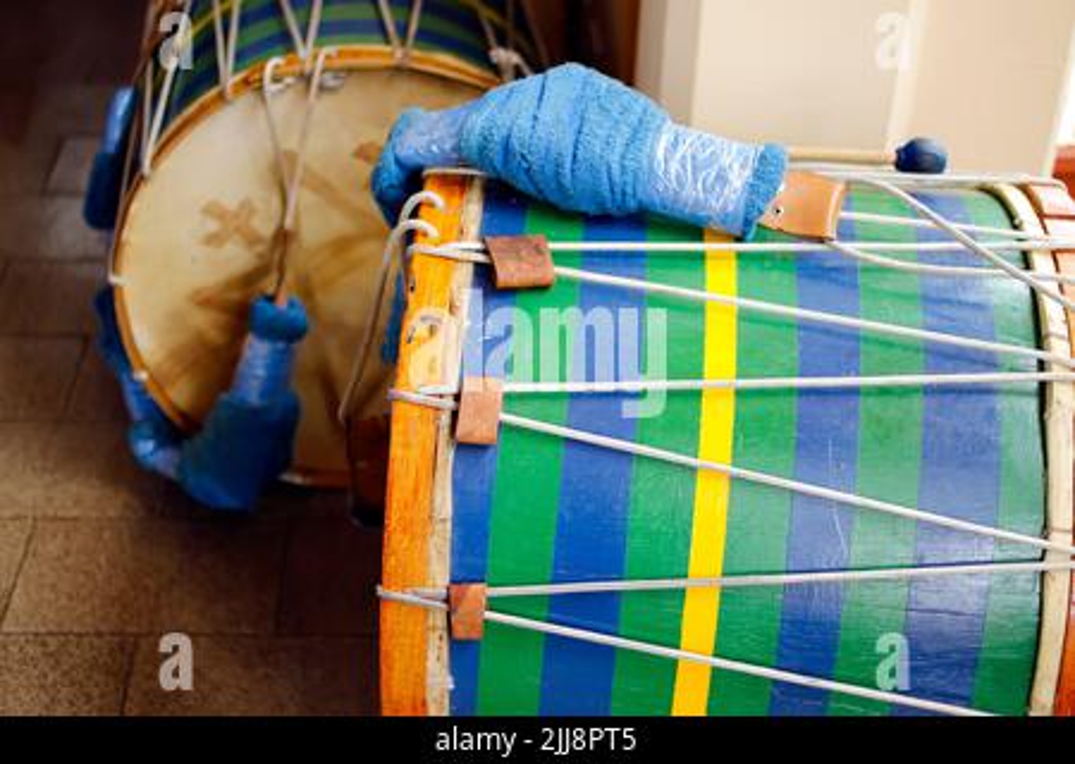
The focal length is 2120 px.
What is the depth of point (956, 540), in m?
1.379
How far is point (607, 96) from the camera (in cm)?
141.7
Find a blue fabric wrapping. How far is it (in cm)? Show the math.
Position in the image: (588, 151)
Edges: (392, 132), (779, 175)
Apparent span = √((779 - 392)² + (175 - 132)²) = 389 px
Actual span ≈ 25.8 cm
Depth = focal length · actual span / apparent span = 2120 · 25.8 / 389 = 140.6 cm
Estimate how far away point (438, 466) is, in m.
1.356
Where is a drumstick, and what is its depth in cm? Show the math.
Position in the image: (889, 158)
Edges: (789, 151), (947, 158)
Apparent span = √((947 - 789)² + (158 - 151)²) = 158 px
Actual span ≈ 11.1 cm
Depth = focal length · actual span / apparent span = 2120 · 11.1 / 158 = 148.9 cm
